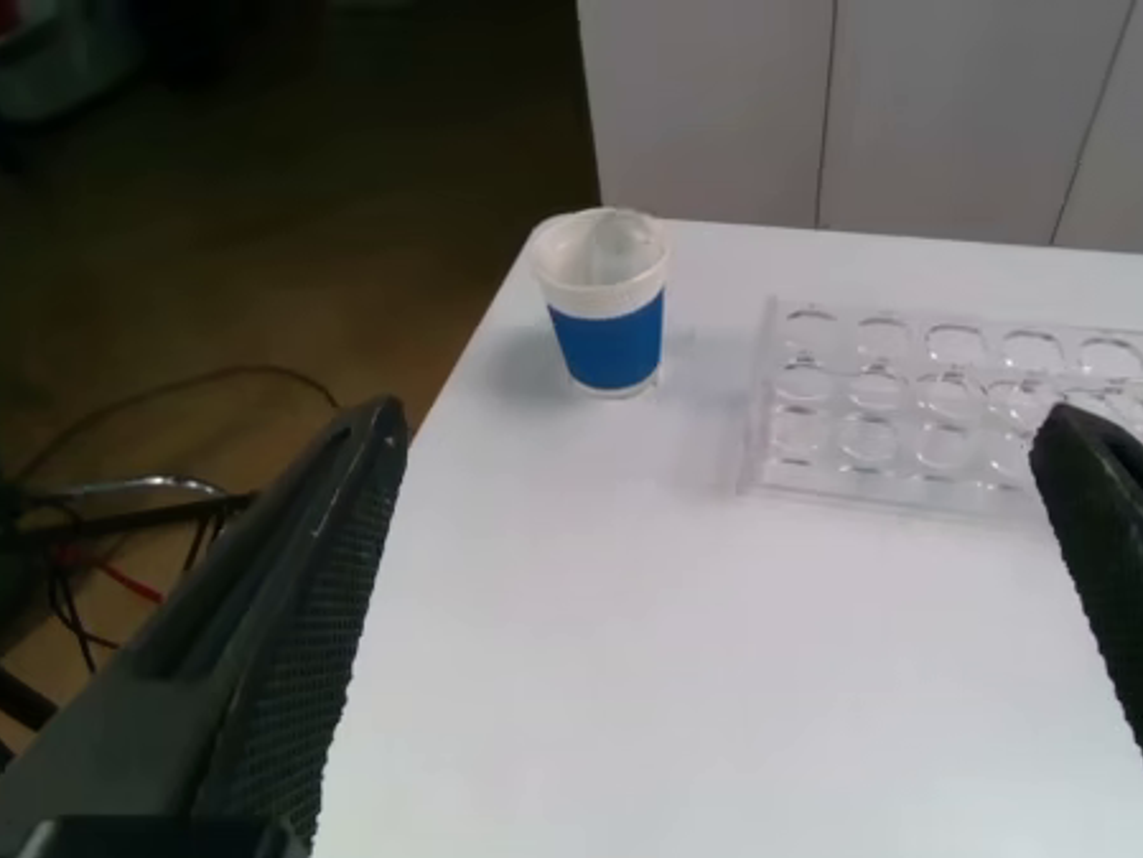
To grasp the blue paper cup, the gripper must open about 64 mm.
The overall length of the blue paper cup works out to 109 mm.
